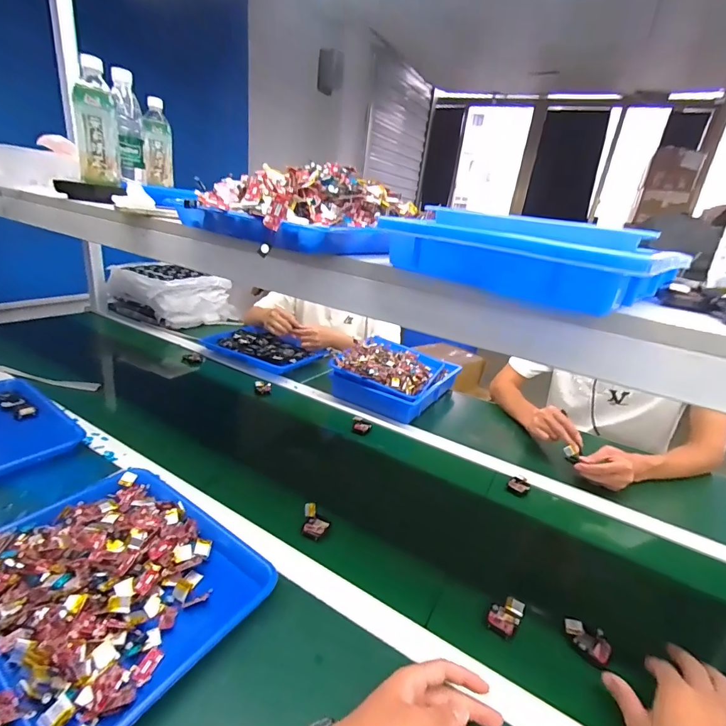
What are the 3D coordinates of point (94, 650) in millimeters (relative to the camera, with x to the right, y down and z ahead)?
(-271, 290, 406)

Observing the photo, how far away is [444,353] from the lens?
8.442 feet

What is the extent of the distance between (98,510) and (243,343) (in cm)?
66.3

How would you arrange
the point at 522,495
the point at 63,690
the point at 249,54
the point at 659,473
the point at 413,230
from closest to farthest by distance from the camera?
the point at 413,230, the point at 63,690, the point at 522,495, the point at 659,473, the point at 249,54

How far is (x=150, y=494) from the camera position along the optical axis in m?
0.616

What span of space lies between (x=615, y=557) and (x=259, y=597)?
39.28 inches

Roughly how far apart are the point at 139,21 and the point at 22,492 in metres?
1.431

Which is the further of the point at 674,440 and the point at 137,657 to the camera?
the point at 674,440

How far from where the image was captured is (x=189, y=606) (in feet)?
1.528

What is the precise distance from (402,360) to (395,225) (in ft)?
2.429

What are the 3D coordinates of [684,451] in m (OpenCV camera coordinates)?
(0.676, 0.185, 0.830)

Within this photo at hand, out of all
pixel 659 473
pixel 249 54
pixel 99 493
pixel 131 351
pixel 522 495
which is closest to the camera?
pixel 99 493

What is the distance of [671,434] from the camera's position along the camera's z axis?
966 mm

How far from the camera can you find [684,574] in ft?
3.113

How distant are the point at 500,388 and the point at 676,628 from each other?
690mm

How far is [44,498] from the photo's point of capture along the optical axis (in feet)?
2.008

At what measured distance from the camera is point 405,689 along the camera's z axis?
14.18 inches

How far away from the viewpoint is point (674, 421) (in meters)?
0.947

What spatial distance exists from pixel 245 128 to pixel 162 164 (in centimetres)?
141.3

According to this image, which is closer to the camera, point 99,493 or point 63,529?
point 63,529

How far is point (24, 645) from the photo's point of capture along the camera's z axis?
0.399 metres

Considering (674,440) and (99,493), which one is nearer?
(99,493)

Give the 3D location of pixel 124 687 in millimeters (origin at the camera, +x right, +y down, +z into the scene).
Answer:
(-229, 311, 385)
